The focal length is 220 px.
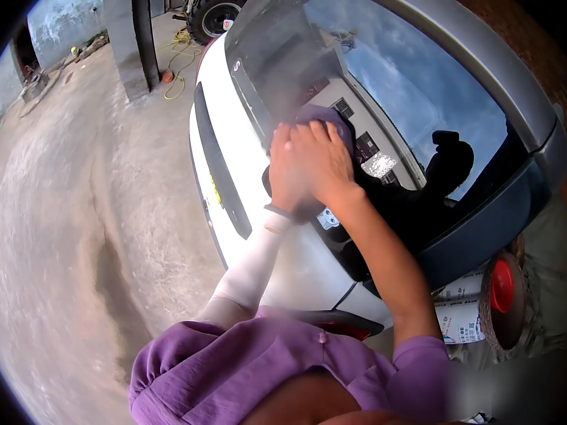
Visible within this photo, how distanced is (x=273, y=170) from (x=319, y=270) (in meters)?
0.234

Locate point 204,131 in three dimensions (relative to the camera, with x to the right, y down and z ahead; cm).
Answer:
(-23.2, -23.7, 57.3)

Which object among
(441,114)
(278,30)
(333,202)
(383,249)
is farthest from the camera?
(441,114)

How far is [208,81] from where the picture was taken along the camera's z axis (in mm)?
594

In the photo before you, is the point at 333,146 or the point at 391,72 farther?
the point at 391,72

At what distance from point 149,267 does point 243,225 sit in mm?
1212

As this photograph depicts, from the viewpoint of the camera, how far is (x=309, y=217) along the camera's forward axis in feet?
1.392

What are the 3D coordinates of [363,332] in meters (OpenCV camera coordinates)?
(0.194, 0.299, 0.451)

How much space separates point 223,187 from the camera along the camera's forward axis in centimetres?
54.4

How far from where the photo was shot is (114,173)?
4.732ft

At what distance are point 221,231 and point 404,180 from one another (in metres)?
1.199

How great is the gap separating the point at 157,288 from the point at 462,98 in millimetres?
2149

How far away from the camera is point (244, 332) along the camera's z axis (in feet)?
0.735

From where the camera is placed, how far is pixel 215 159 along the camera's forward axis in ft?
1.817

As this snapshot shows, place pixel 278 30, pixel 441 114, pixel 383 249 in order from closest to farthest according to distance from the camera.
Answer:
pixel 383 249
pixel 278 30
pixel 441 114

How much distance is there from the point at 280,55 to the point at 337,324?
924mm

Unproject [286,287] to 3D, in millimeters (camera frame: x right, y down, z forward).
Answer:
(6, 188, 523)

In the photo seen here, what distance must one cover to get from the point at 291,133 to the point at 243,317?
33.3cm

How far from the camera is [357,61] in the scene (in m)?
0.818

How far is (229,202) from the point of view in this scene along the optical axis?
0.537m

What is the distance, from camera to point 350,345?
25.7 cm

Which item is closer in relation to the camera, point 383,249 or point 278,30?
point 383,249
